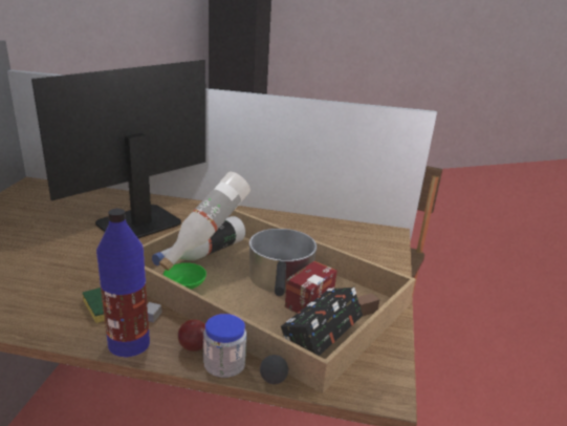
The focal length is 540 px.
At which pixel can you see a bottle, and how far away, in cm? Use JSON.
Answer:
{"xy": [123, 288], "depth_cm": 101.6}

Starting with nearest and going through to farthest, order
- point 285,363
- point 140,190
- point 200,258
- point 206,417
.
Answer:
point 285,363 < point 200,258 < point 140,190 < point 206,417

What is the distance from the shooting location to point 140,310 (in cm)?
106.2

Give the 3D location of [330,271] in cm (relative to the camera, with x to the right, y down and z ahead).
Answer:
(11.2, 14.0, 129.2)

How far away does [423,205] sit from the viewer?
235.5 centimetres

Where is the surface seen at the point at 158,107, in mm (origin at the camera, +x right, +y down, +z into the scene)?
(-353, -297, 1538)

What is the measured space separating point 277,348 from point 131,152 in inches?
28.89

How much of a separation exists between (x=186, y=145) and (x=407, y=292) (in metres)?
0.80

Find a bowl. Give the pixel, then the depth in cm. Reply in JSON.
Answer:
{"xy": [187, 274], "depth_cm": 137.0}

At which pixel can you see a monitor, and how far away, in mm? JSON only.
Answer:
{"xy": [123, 133], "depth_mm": 1486}

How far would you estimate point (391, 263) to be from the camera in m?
1.51

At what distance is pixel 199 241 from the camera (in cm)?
132.4

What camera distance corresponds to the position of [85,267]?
138.9 centimetres

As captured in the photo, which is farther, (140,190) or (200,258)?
(140,190)

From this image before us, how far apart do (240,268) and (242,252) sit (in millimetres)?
85

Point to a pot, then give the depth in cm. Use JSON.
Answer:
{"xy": [282, 250], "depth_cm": 146.9}

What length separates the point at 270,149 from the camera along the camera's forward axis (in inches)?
66.72

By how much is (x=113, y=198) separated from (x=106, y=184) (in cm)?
29.1

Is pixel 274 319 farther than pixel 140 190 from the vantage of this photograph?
No

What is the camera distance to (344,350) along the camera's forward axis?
1.06 metres

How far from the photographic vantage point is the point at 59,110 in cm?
133.9
